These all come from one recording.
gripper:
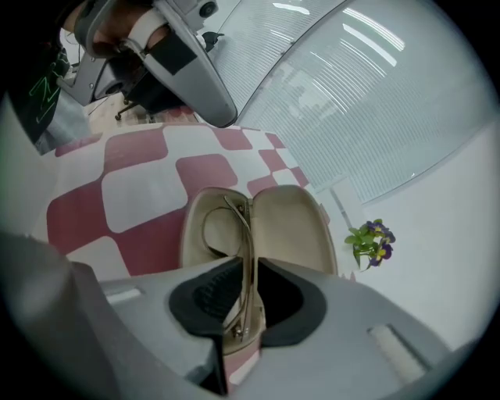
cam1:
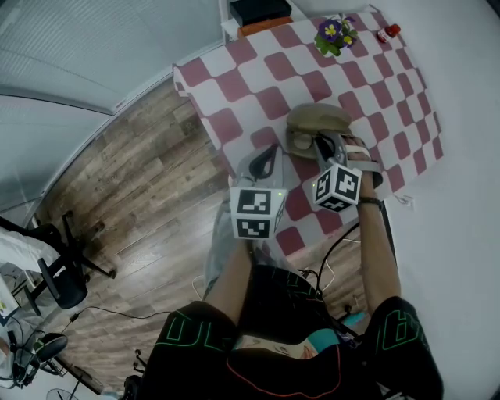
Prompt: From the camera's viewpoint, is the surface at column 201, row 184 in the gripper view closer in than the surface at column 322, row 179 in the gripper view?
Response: Yes.

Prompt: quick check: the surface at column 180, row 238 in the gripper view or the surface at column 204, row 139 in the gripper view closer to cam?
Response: The surface at column 180, row 238 in the gripper view.

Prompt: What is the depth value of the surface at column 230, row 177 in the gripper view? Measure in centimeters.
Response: 18.1 centimetres.

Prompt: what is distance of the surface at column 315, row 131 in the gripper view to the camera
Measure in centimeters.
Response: 60.9 centimetres.

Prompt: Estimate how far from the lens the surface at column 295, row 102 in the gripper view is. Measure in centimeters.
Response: 60.7 centimetres.

